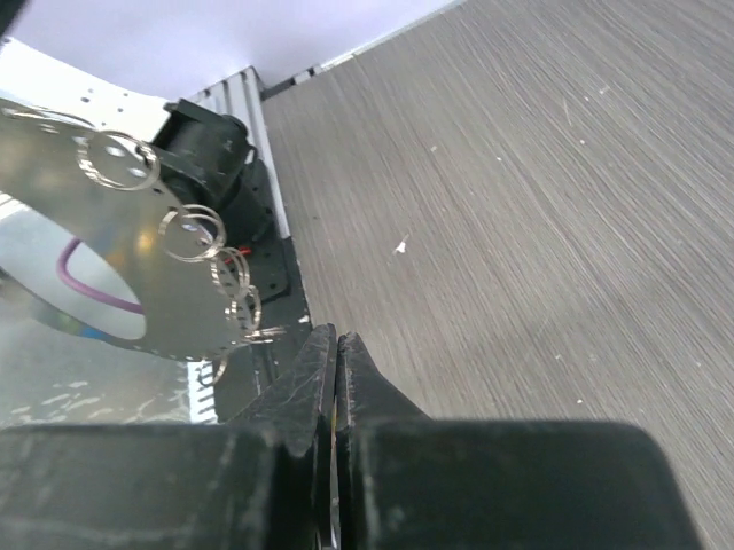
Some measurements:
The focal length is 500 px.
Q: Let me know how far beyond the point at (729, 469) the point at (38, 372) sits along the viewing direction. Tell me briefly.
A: About 22.8 cm.
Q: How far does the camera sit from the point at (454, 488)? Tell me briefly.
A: Estimated at 3.2 cm.
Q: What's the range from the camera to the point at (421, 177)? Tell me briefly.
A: Roughly 49.5 cm from the viewpoint.
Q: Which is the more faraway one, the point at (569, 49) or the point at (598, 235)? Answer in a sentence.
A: The farther one is the point at (569, 49).
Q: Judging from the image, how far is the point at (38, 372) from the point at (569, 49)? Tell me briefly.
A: About 66.3 cm apart.
